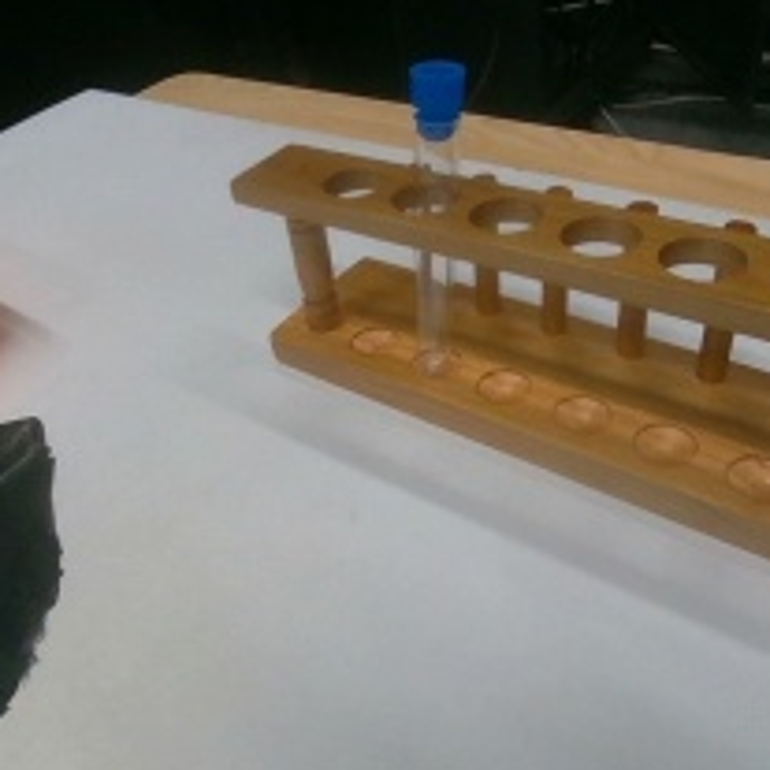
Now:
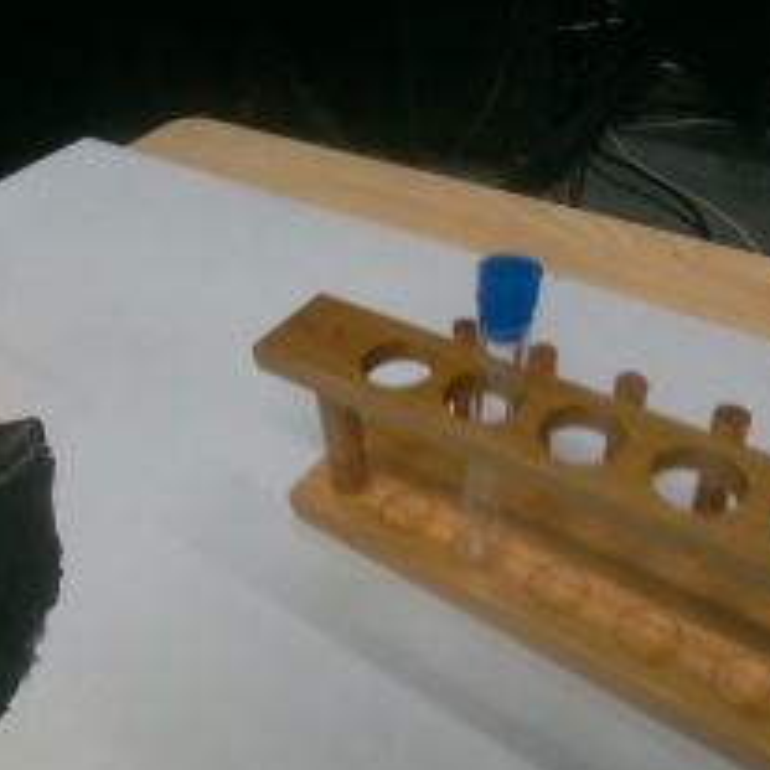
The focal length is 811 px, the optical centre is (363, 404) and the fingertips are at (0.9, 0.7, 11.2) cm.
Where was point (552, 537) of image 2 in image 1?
[500, 351]
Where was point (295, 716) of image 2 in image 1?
[273, 502]
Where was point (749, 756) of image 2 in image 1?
[662, 499]
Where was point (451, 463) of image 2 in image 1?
[414, 305]
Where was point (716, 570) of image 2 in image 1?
[643, 366]
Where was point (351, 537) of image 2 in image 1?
[325, 369]
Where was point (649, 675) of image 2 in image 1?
[579, 442]
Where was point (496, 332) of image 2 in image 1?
[428, 127]
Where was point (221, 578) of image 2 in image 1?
[210, 409]
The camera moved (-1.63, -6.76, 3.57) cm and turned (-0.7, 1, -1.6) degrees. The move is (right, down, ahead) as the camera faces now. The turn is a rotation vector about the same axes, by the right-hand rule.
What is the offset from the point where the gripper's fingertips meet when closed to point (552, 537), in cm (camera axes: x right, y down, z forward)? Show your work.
In image 1: (500, 351)
Lens distortion: small
Corrected for the turn = (500, 351) rotated by (0.7, -1, 1.6) degrees = (487, 345)
Shift in y = 345 - 537 = -192 px
Pixels from centre = 345 - 404 = -59 px
Depth = (focal length * move down - pixels from centre * move ahead) / shift = (811 * (-6.76) - (-59) * 3.57) / (-192) = (-5482.36 - (-210.63)) / (-192) = -5271.73 / (-192) = 27.5 cm
Right of the camera = (x - centre x) * depth / focal length = (552 - 363) * 27.5 / 811 = 6.4 cm
Down from the camera = (y - centre y) * depth / focal length = (537 - 404) * 27.5 / 811 = 4.5 cm
From the fingertips = (right, down, depth) - fingertips = (6.4, 4.5, 27.5) - (0.9, 0.7, 11.2) = (5.5, 3.8, 16.3) cm
Between the fingers? no
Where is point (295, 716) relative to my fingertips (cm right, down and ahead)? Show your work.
In image 1: (273, 502)
Lens distortion: small
Corrected for the turn = (273, 502) rotated by (0.7, -1, 1.6) degrees = (256, 489)
Shift in y = 489 - 716 = -227 px
Pixels from centre = 489 - 404 = 85 px
Depth = (focal length * move down - pixels from centre * move ahead) / shift = (811 * (-6.76) - 85 * 3.57) / (-227) = (-5482.36 - 303.45) / (-227) = -5785.81 / (-227) = 25.5 cm
Right of the camera = (x - centre x) * depth / focal length = (295 - 363) * 25.5 / 811 = -2.1 cm
Down from the camera = (y - centre y) * depth / focal length = (716 - 404) * 25.5 / 811 = 9.8 cm
From the fingertips = (right, down, depth) - fingertips = (-2.1, 9.8, 25.5) - (0.9, 0.7, 11.2) = (-3.0, 9.1, 14.3) cm
Between the fingers? no
